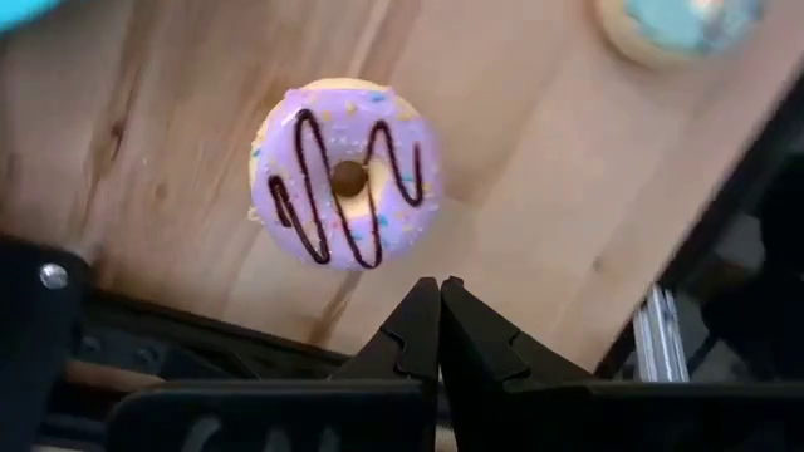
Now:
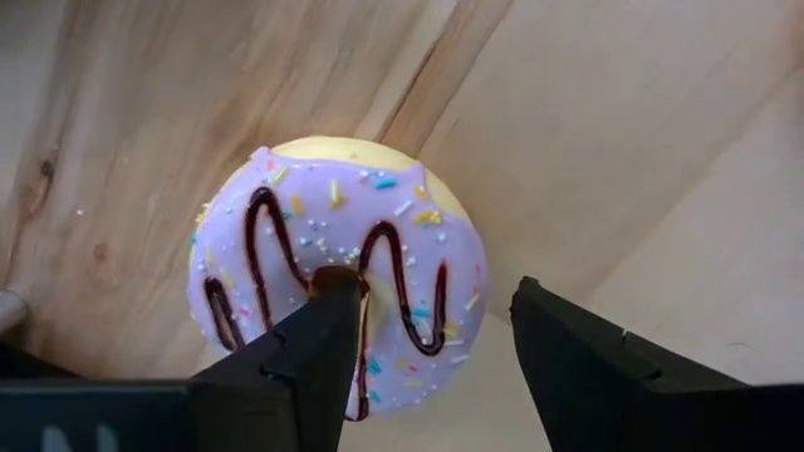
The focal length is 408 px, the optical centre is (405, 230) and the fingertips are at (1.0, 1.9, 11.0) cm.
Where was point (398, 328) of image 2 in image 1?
[395, 191]
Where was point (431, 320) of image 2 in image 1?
[414, 183]
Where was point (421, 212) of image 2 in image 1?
[400, 113]
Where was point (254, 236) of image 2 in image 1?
[301, 141]
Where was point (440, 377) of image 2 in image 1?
[423, 221]
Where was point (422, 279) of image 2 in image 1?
[405, 156]
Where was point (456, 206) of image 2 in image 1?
[415, 111]
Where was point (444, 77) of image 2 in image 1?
[393, 36]
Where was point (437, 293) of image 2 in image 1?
[415, 164]
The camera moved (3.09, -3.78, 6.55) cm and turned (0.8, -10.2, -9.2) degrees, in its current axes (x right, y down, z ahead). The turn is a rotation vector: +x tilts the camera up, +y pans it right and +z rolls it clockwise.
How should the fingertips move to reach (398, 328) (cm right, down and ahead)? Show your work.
Same point in image 1: (395, 191)
Lens distortion: small
Corrected for the turn = (395, 191) rotated by (-0.8, 10.2, 9.2) degrees = (474, 201)
Shift in y = 201 - 328 = -127 px
Pixels from centre = 201 - 230 = -29 px
Depth = (focal length · move down - pixels from centre · move ahead) / shift = (408 · (-3.78) - (-29) · 6.55) / (-127) = (-1542.24 - (-189.95)) / (-127) = -1352.29 / (-127) = 10.6 cm
Right of the camera = (x - centre x) · depth / focal length = (398 - 405) · 10.6 / 408 = -0.2 cm
Down from the camera = (y - centre y) · depth / focal length = (328 - 230) · 10.6 / 408 = 2.5 cm
Offset = (right, down, depth) - fingertips = (-0.2, 2.5, 10.6) - (1.0, 1.9, 11.0) = (-1.2, 0.6, -0.4) cm
Between the fingers? yes
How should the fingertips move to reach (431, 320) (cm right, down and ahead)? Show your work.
Same point in image 1: (414, 183)
Lens distortion: small
Corrected for the turn = (414, 183) rotated by (-0.8, 10.2, 9.2) degrees = (495, 196)
Shift in y = 196 - 320 = -124 px
Pixels from centre = 196 - 230 = -34 px
Depth = (focal length · move down - pixels from centre · move ahead) / shift = (408 · (-3.78) - (-34) · 6.55) / (-124) = (-1542.24 - (-222.7)) / (-124) = -1319.54 / (-124) = 10.6 cm
Right of the camera = (x - centre x) · depth / focal length = (431 - 405) · 10.6 / 408 = 0.7 cm
Down from the camera = (y - centre y) · depth / focal length = (320 - 230) · 10.6 / 408 = 2.3 cm
Offset = (right, down, depth) - fingertips = (0.7, 2.3, 10.6) - (1.0, 1.9, 11.0) = (-0.3, 0.4, -0.4) cm
Between the fingers? yes
